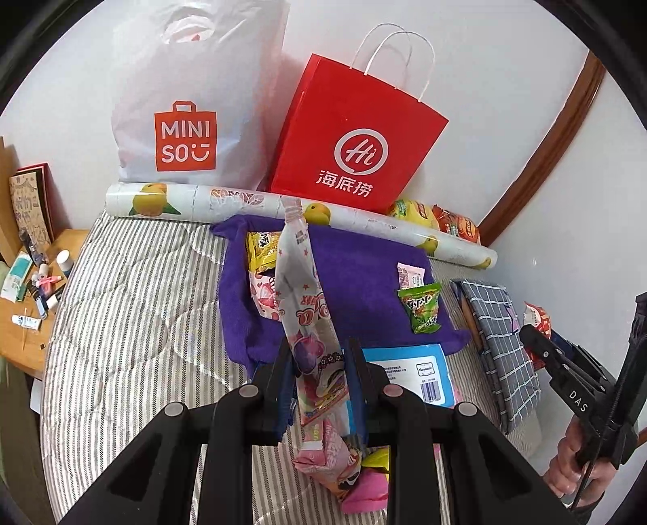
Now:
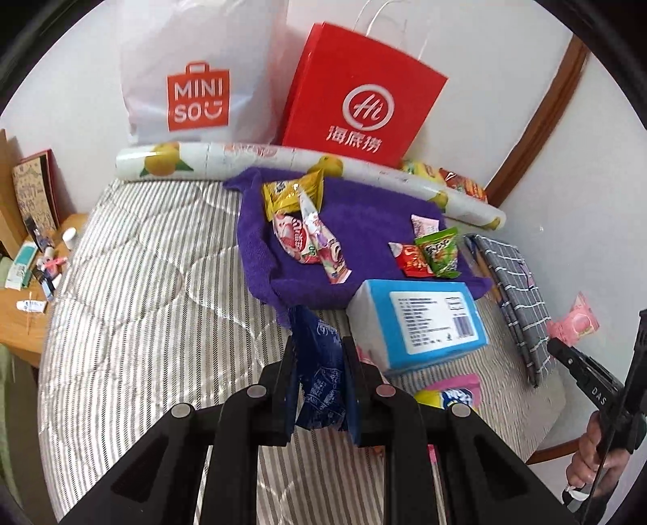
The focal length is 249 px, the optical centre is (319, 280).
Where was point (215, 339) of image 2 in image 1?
[198, 393]
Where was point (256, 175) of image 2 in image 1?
[242, 224]
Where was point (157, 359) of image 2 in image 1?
[147, 407]
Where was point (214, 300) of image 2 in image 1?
[197, 356]
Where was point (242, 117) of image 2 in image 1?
[230, 160]
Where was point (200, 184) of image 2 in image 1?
[188, 226]
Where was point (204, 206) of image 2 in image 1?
[190, 252]
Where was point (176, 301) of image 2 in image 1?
[162, 355]
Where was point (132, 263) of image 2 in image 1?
[121, 311]
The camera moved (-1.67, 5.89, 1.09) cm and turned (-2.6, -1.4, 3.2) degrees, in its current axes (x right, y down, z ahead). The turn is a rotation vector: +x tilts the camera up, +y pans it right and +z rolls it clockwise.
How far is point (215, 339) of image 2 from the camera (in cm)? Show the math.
Same point in image 1: (198, 393)
Lens distortion: too large to triangulate
Depth by eye ≈ 21.3 cm
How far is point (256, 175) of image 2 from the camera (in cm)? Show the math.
Same point in image 1: (242, 224)
Lens distortion: too large to triangulate
Depth by eye ≈ 31.1 cm
